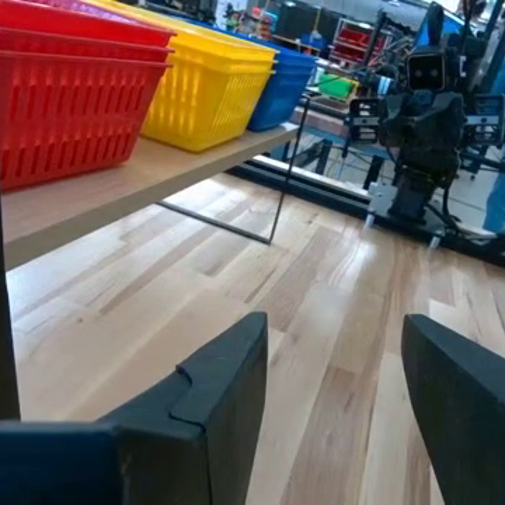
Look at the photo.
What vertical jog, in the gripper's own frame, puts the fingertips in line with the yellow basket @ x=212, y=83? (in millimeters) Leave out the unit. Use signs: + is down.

-60

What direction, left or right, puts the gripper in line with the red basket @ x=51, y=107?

left

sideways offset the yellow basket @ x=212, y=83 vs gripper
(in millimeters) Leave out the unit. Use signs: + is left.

65

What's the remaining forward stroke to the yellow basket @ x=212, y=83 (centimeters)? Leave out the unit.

19.6

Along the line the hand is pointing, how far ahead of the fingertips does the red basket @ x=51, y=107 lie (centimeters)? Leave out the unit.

9.0

